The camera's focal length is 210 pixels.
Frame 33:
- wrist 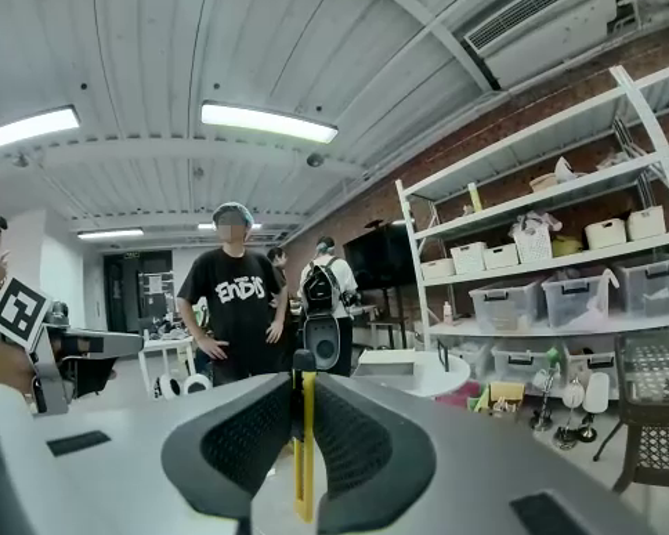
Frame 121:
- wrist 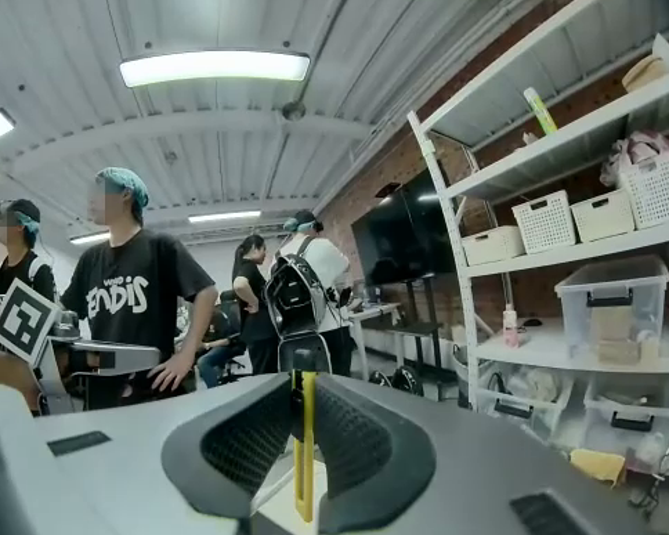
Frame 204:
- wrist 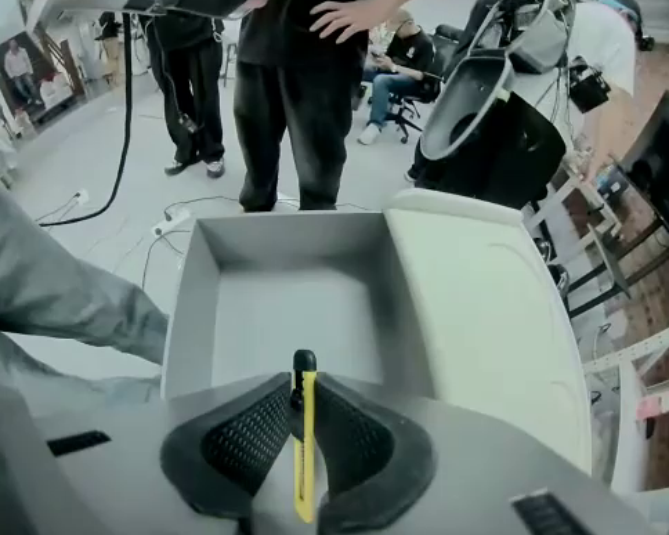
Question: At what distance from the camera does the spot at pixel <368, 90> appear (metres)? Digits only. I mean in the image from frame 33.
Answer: 1.78

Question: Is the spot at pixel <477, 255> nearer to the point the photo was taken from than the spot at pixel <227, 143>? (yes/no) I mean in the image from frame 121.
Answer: Yes

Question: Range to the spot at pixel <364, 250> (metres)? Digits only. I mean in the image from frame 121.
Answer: 2.17

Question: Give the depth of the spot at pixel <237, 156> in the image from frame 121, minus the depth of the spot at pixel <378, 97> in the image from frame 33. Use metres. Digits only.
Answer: 0.52

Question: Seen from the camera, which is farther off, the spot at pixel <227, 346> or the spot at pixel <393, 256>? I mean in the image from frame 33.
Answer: spot at pixel <393, 256>

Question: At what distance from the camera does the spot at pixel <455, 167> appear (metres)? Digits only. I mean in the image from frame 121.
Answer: 1.59

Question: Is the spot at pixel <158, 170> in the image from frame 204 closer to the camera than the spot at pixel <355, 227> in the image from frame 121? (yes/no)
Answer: Yes

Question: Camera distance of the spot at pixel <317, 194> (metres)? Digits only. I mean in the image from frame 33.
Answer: 4.04

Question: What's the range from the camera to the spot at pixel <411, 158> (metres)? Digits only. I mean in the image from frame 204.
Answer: 1.83

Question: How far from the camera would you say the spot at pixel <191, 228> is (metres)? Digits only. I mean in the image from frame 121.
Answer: 3.83

